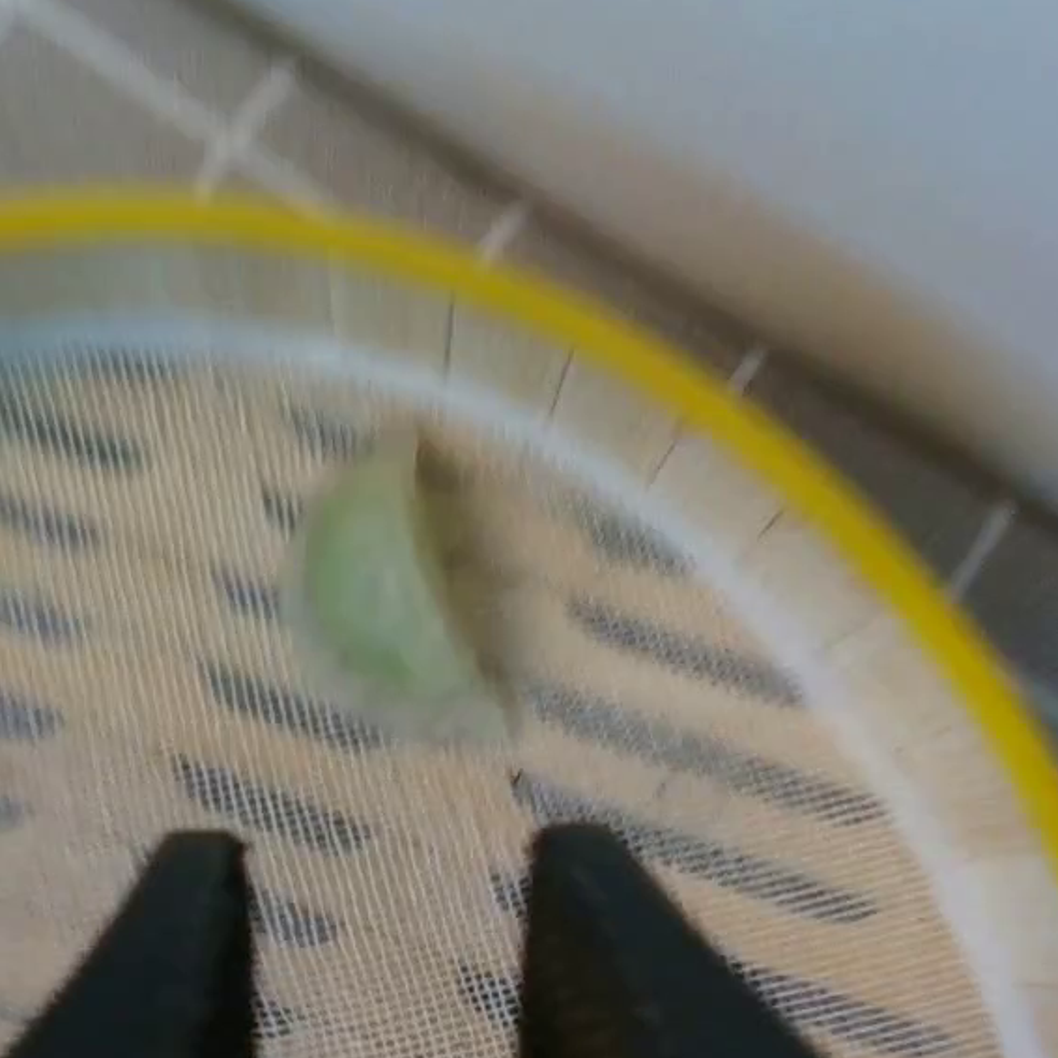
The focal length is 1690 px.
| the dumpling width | 2.4 centimeters. |
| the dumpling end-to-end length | 4.4 centimeters. |
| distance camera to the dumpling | 26.8 centimeters. |
